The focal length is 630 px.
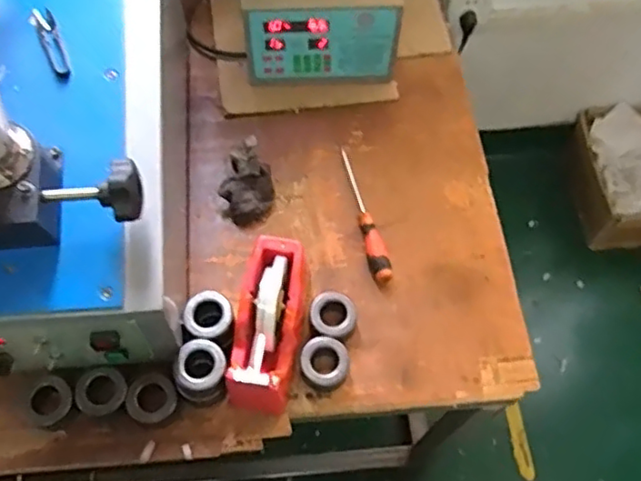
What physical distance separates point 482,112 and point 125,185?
114.8 centimetres

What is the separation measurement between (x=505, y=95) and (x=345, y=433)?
0.880 metres

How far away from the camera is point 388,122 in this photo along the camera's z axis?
3.267 feet

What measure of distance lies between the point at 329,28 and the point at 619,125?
36.76 inches

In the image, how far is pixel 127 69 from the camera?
73.1 cm

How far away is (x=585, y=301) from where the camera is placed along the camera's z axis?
5.072ft

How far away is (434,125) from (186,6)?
1.490 feet

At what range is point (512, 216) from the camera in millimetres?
1618

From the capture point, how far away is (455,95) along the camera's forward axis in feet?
3.304

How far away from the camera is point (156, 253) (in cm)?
67.0

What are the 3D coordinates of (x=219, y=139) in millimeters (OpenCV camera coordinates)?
(-153, -152, 959)

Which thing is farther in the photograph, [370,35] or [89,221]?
[370,35]

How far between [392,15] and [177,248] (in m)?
0.443

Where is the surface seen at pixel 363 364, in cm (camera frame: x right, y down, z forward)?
(5.5, 15.9, 81.1)

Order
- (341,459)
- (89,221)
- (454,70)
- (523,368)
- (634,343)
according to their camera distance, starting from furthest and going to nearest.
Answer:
(634,343), (341,459), (454,70), (523,368), (89,221)

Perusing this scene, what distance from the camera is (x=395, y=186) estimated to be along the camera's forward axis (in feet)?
3.025

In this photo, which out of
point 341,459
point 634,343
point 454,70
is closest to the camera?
point 454,70

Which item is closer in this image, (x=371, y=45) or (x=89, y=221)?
(x=89, y=221)

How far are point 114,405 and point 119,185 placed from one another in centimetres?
29.0

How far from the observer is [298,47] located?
0.954 metres

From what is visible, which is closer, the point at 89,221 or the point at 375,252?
the point at 89,221

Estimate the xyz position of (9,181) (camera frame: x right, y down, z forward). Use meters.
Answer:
(-0.305, -0.058, 0.615)

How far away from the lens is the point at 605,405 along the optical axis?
142.7cm
